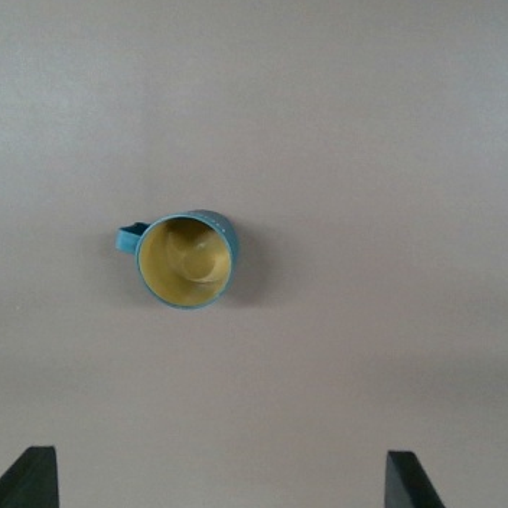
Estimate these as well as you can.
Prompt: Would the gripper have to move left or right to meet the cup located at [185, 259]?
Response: That's left.

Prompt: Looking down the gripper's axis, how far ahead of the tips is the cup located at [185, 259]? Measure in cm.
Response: 39.9 centimeters ahead.

